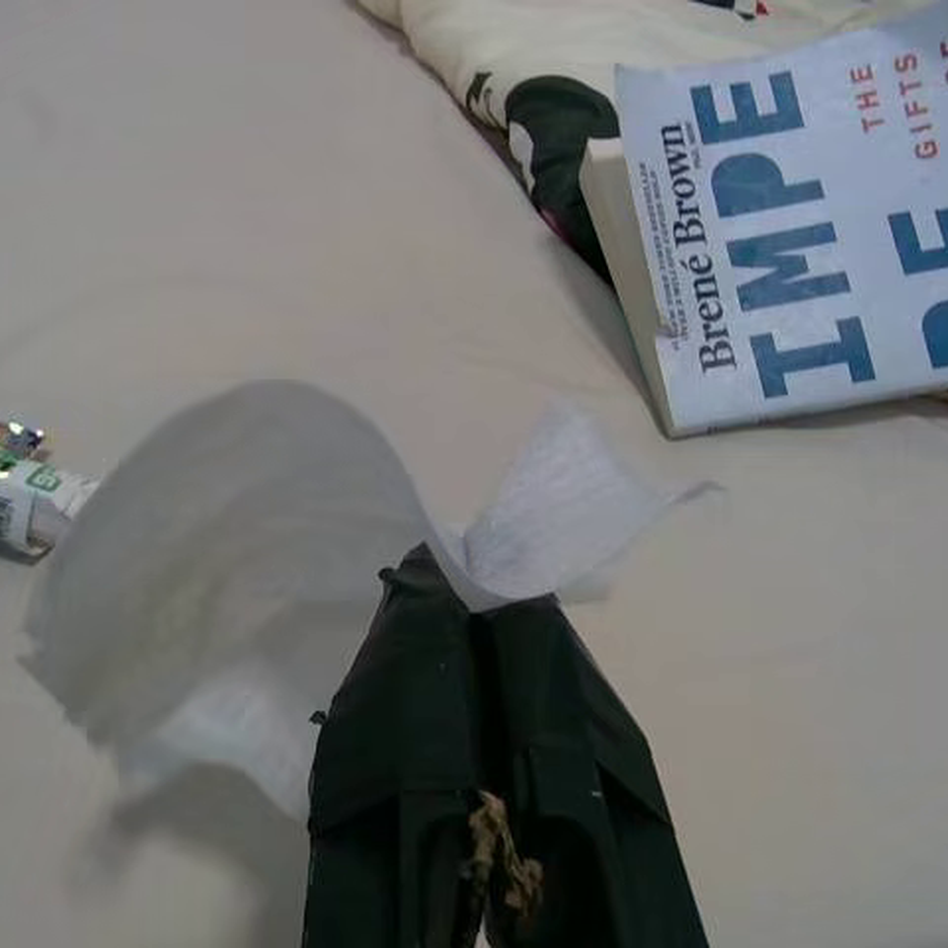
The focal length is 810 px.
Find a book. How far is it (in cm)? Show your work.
Location: (794, 206)
Opposite edges: (783, 52), (851, 403)
Size in pixels = √((851 − 783)² + (403 − 52)²) = 358 px
True size ≈ 13.8 cm
Depth = focal length × true size ÷ size in pixels = 810 × 13.8 ÷ 358 = 31.2 cm
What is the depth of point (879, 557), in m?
0.251
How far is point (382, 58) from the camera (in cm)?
56.0
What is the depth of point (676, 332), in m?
0.291
